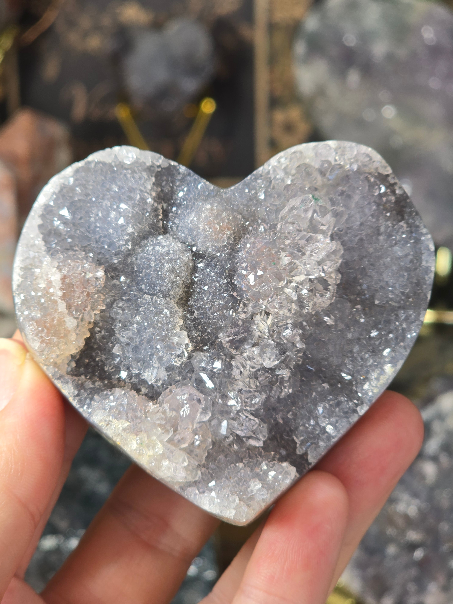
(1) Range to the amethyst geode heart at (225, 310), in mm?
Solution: Looks like 144 millimetres.
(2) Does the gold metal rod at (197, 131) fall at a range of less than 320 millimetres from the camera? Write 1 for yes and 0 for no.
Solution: 1
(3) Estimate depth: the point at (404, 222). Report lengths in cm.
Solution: Depth: 14.4 centimetres.
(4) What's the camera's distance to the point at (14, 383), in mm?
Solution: It's about 141 millimetres away.
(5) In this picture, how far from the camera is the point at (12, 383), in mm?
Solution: It's 141 millimetres away.
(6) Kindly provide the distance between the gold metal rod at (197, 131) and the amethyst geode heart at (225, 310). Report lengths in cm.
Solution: About 12.3 centimetres.
